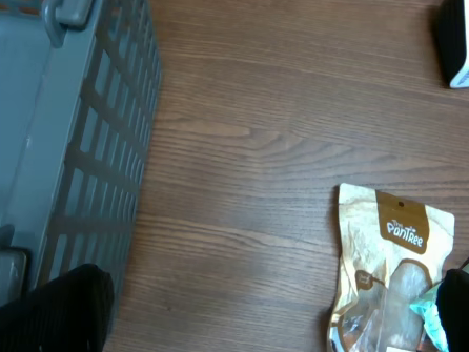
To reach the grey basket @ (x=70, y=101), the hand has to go left.
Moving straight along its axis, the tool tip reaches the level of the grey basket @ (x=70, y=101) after 0.071 metres.
